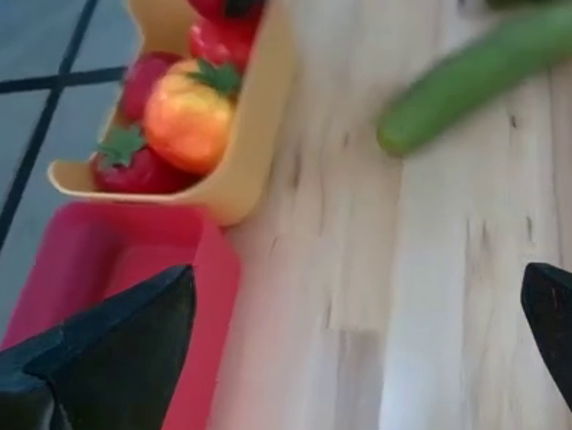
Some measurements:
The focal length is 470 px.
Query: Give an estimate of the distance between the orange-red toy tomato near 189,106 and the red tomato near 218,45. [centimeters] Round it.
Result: 8
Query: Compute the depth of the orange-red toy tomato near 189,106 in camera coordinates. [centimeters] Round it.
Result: 29
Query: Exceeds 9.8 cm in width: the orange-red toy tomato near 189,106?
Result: Nope.
